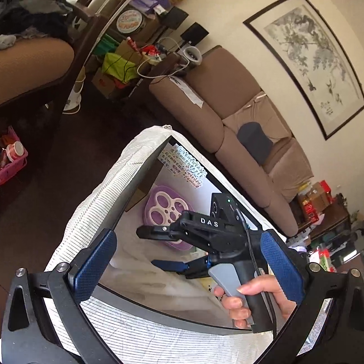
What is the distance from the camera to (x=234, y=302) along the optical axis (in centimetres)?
14.1

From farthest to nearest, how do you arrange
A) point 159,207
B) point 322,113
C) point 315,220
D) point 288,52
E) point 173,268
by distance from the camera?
point 315,220, point 322,113, point 288,52, point 159,207, point 173,268

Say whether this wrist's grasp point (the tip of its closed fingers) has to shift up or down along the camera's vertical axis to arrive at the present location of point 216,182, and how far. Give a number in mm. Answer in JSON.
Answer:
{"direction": "up", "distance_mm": 31}

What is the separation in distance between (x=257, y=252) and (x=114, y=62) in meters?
1.26

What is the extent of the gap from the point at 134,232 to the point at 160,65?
1020mm

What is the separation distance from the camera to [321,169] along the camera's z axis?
1818 mm

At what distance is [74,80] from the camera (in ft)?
1.76

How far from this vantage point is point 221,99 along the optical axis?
1371 millimetres

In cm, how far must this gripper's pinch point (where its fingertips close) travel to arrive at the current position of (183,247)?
21.0

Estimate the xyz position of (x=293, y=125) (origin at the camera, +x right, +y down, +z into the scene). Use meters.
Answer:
(1.257, -0.646, 1.601)

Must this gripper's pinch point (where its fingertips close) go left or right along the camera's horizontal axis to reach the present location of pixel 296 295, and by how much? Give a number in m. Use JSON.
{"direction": "right", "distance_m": 0.050}

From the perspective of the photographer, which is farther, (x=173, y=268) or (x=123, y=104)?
(x=123, y=104)

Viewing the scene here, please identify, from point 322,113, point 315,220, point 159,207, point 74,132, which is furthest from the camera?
point 315,220

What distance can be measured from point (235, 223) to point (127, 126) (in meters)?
1.08

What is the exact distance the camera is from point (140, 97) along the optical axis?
3.325 feet

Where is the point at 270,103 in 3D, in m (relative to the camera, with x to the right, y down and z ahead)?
(0.828, -0.740, 1.348)

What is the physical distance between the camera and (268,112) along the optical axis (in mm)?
1355

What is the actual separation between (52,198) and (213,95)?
55.20 inches

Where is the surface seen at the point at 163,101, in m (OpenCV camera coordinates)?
(-0.115, -0.484, 0.965)

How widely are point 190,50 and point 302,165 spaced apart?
1605 mm

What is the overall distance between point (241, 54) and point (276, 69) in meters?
0.40

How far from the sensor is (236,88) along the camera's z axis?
132.2 cm

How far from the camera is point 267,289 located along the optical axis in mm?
140

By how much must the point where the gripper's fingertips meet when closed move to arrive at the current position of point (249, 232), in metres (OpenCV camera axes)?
(0.072, 0.024, 0.049)

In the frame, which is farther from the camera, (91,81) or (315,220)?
(315,220)

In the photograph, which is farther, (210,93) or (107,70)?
(210,93)

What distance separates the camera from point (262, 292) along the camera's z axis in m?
0.14
